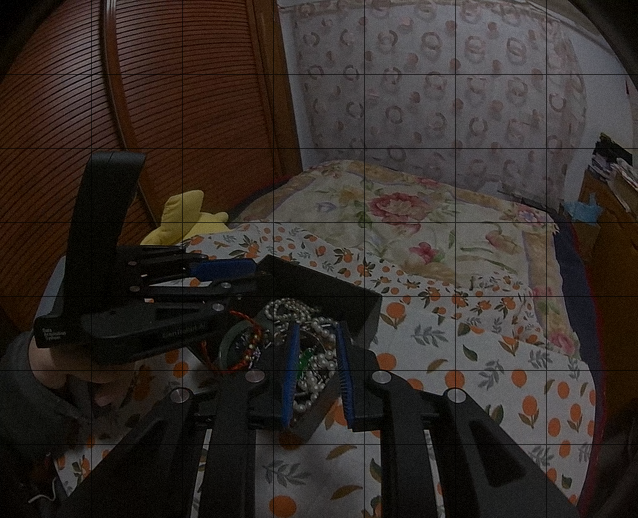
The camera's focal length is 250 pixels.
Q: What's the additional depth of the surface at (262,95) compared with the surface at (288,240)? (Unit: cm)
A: Around 27 cm
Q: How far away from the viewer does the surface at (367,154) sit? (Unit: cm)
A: Around 185 cm
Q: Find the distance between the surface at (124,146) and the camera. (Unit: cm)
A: Around 53 cm
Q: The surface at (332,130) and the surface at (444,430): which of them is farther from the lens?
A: The surface at (332,130)
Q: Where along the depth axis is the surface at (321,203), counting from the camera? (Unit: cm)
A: Around 98 cm
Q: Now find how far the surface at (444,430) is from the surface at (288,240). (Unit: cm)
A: Around 64 cm
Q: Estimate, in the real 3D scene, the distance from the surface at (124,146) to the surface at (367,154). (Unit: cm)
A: Around 177 cm
